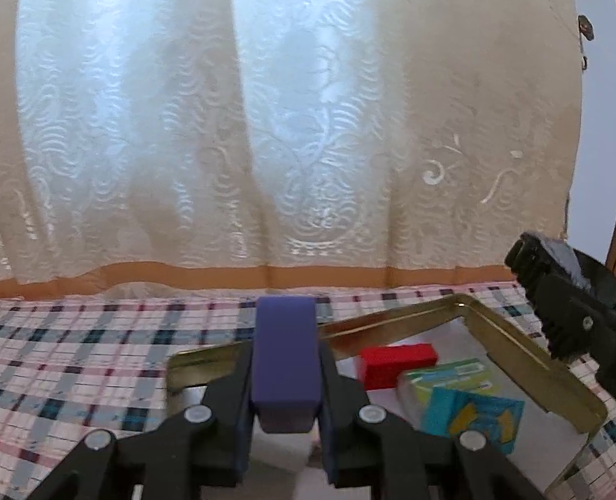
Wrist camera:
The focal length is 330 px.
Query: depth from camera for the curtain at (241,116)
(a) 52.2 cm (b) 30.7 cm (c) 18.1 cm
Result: b
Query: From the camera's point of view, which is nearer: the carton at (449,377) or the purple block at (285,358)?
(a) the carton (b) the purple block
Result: b
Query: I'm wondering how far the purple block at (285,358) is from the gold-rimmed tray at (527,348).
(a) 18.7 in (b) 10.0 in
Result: b
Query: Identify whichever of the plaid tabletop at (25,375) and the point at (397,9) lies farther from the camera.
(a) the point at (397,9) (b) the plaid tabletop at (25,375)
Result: a
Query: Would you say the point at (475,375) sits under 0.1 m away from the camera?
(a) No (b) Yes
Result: a
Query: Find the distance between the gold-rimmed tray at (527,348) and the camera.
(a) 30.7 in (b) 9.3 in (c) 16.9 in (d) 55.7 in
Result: b
